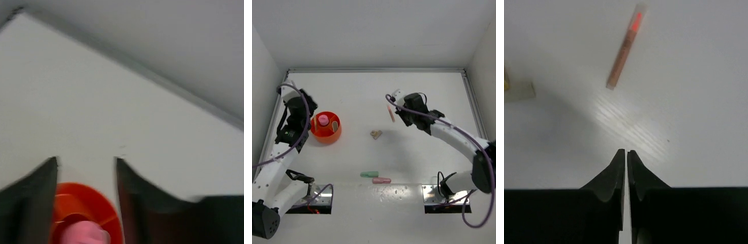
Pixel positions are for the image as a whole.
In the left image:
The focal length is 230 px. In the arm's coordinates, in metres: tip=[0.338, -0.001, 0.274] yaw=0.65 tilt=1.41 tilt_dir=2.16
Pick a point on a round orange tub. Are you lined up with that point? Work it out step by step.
Round orange tub: at (105, 206)
Where the gripper would land if lowered vertically: (36, 223)
Error right in the picture ~ 0.088 m
Error up in the picture ~ 0.016 m
Picture right, in the arm's axes = (cos(yaw), sin(yaw)) = (cos(0.65), sin(0.65)) = (0.796, 0.605)
Picture up, in the arm's axes = (-sin(yaw), cos(yaw)) = (-0.605, 0.796)
Move = error right * picture right + error up * picture up = 0.088 * (0.796, 0.605) + 0.016 * (-0.605, 0.796) = (0.060, 0.066) m
New position = tip + move = (0.338, -0.001) + (0.060, 0.066) = (0.398, 0.065) m
Length of the move = sqrt(0.060**2 + 0.066**2) = 0.089 m
Lined up (within 0.02 m)? 0.089 >= 0.02, so no
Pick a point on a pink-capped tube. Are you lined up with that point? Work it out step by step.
Pink-capped tube: at (82, 241)
Where the gripper would land if lowered vertically: (36, 223)
Error right in the picture ~ 0.032 m
Error up in the picture ~ -0.037 m
Picture right, in the arm's axes = (cos(yaw), sin(yaw)) = (cos(0.65), sin(0.65)) = (0.796, 0.605)
Picture up, in the arm's axes = (-sin(yaw), cos(yaw)) = (-0.605, 0.796)
Move = error right * picture right + error up * picture up = 0.032 * (0.796, 0.605) + (-0.037) * (-0.605, 0.796) = (0.048, -0.010) m
New position = tip + move = (0.338, -0.001) + (0.048, -0.010) = (0.386, -0.011) m
Length of the move = sqrt(0.048**2 + (-0.010)**2) = 0.049 m
Lined up (within 0.02 m)? 0.049 >= 0.02, so no
